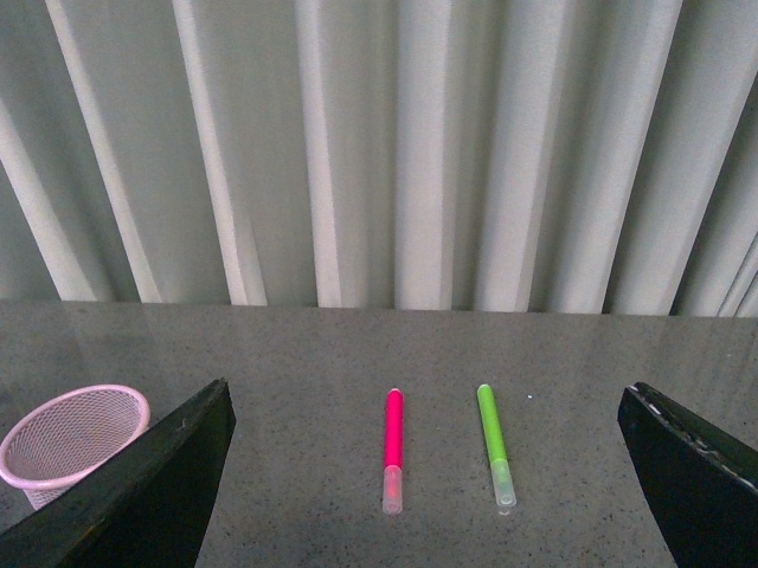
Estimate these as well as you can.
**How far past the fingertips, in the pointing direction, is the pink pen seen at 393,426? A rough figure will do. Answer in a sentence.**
In the pointing direction, the distance still to close between the jaws and the pink pen seen at 393,426 is 0.24m.

